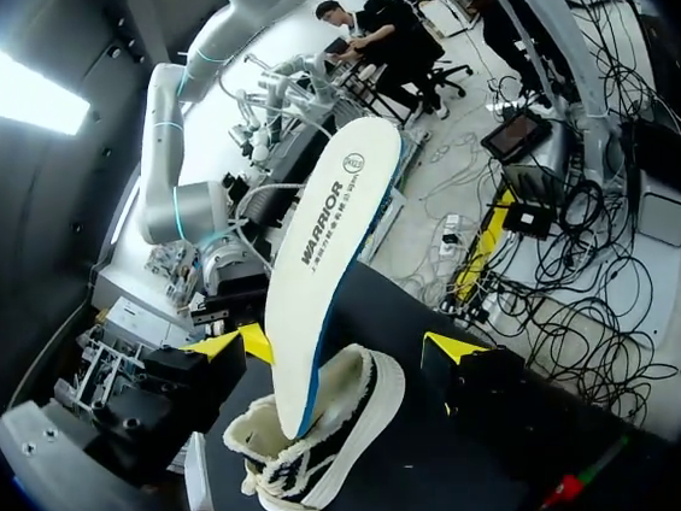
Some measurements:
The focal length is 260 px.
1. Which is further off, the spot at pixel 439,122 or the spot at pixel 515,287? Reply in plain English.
That would be the spot at pixel 439,122.
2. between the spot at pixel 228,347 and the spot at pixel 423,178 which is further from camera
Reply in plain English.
The spot at pixel 423,178.
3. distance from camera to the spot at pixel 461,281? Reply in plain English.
Roughly 39.9 inches.
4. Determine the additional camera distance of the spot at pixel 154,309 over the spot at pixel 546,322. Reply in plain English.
Something like 116.7 inches.
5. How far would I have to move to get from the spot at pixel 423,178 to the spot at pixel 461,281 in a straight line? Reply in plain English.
approx 33.1 inches
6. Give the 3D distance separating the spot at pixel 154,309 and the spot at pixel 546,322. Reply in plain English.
Close to 197.3 inches.
